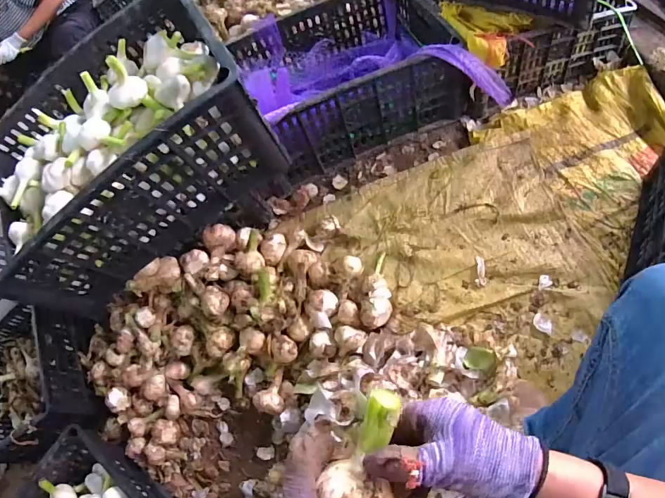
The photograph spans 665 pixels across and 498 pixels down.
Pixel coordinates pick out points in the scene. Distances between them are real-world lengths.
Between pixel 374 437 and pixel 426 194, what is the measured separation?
62.5 cm

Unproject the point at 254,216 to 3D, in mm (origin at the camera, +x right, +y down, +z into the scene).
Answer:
(-155, -67, 856)

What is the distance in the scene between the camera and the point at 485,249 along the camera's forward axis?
2.481 ft

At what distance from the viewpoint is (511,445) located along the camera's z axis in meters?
0.25

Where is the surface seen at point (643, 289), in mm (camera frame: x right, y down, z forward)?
(307, 27, 350)

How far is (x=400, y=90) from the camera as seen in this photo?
76.6 cm

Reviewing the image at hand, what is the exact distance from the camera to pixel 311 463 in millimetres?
269

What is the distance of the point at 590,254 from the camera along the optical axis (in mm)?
715

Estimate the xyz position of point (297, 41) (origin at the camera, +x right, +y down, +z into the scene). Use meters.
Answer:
(-0.087, -0.466, 0.885)

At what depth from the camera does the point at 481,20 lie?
0.74m

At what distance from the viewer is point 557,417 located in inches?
18.43

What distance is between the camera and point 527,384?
635 millimetres

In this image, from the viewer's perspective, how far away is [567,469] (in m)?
0.23
